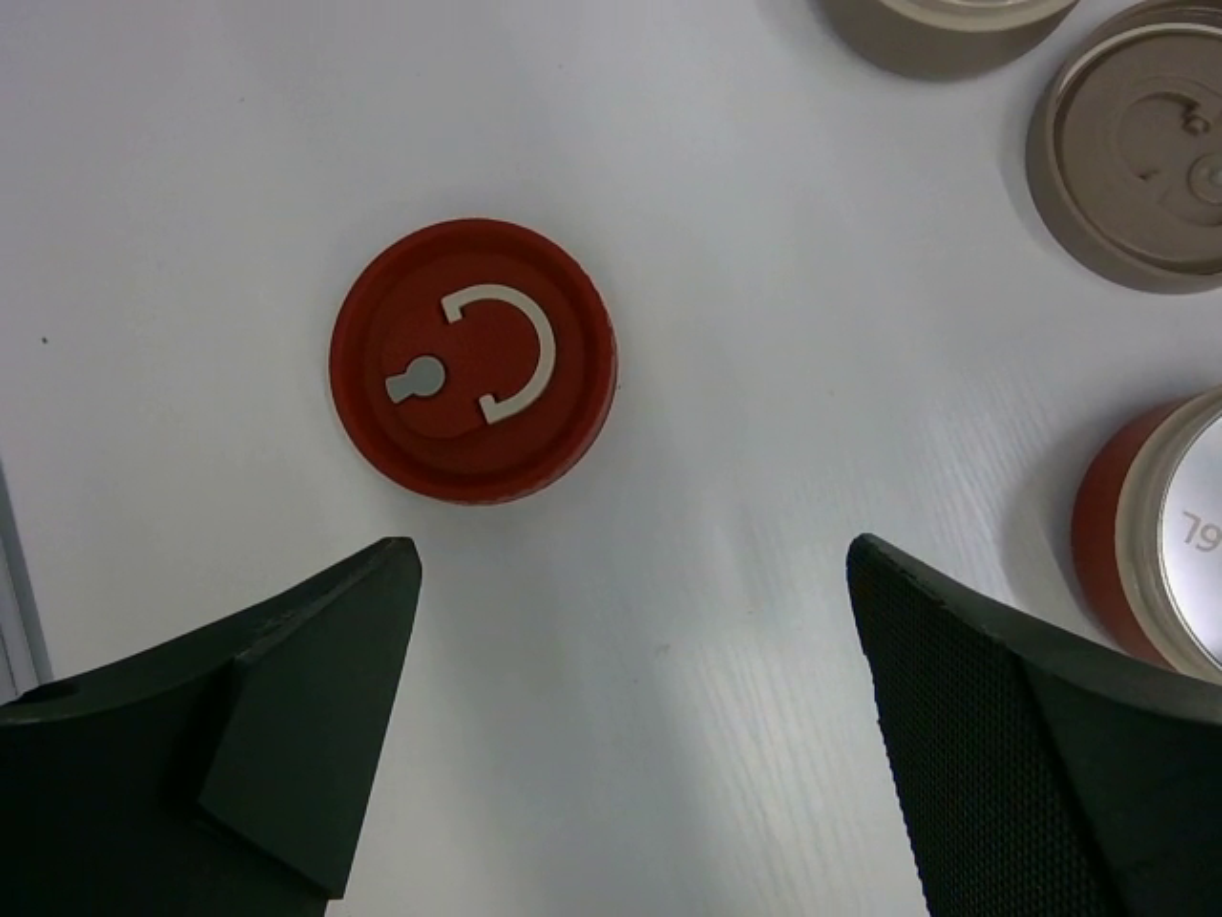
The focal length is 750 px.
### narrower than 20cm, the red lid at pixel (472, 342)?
Yes.

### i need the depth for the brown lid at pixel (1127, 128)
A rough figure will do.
The picture puts the brown lid at pixel (1127, 128) at a depth of 30cm.

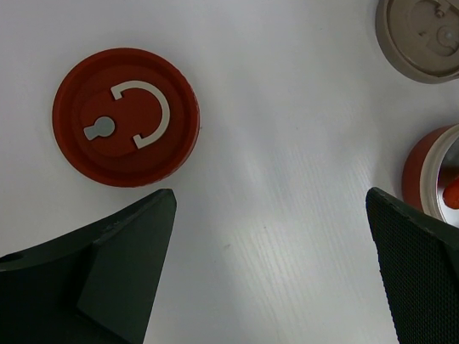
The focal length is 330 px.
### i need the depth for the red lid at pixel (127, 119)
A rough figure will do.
The picture puts the red lid at pixel (127, 119) at a depth of 27cm.

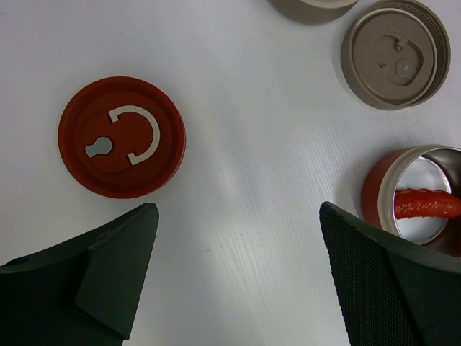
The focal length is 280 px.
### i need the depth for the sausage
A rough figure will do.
The picture puts the sausage at a depth of 28cm.

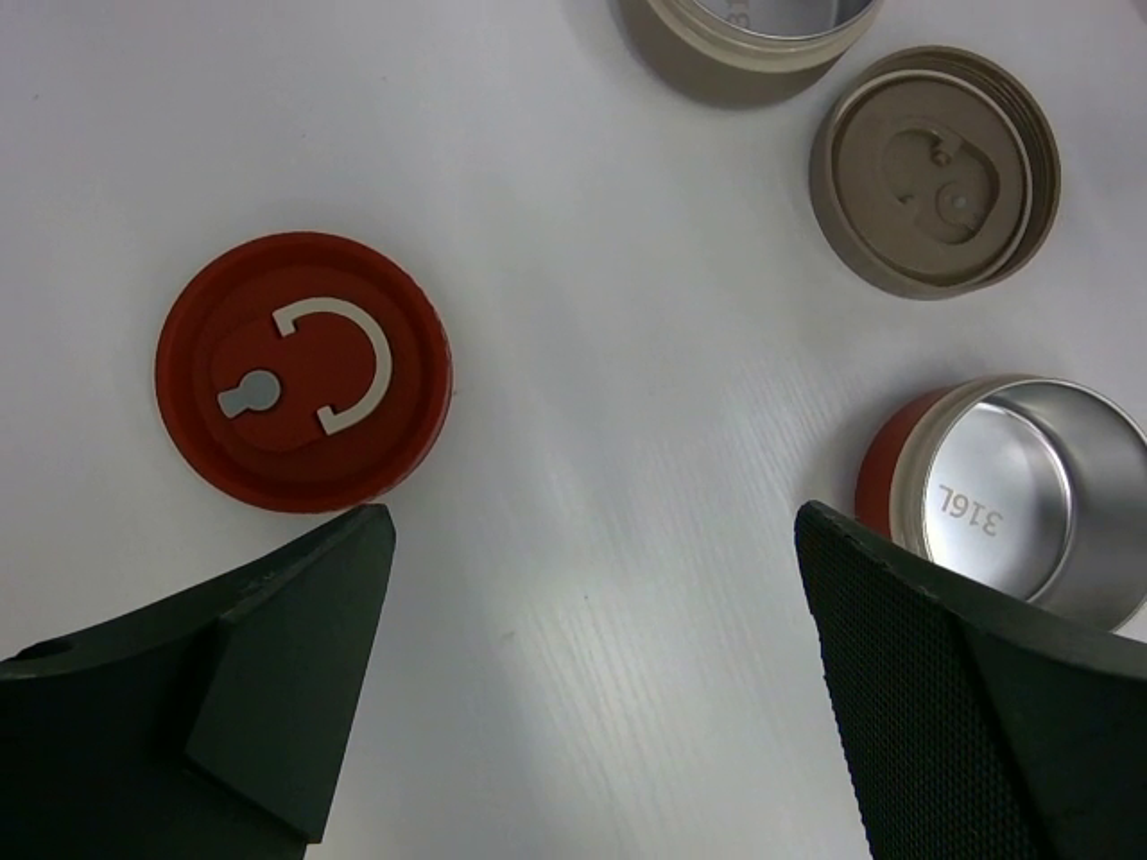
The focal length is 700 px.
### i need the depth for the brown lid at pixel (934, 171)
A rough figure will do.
The picture puts the brown lid at pixel (934, 171) at a depth of 33cm.

